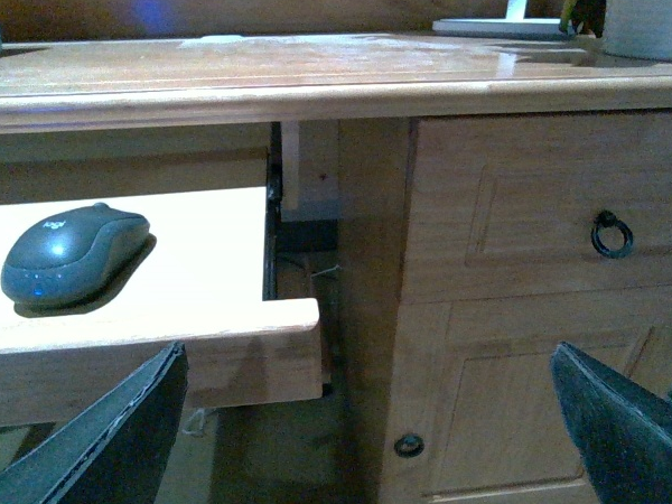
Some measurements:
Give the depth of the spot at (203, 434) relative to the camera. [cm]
Maybe 98.0 cm.
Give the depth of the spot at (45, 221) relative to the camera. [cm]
Maybe 23.8 cm.
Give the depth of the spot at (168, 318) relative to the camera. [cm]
Maybe 18.9 cm.
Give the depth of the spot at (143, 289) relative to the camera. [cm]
Maybe 24.1 cm.
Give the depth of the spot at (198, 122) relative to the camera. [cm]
Maybe 34.7 cm.
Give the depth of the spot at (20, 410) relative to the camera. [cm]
Maybe 18.5 cm.
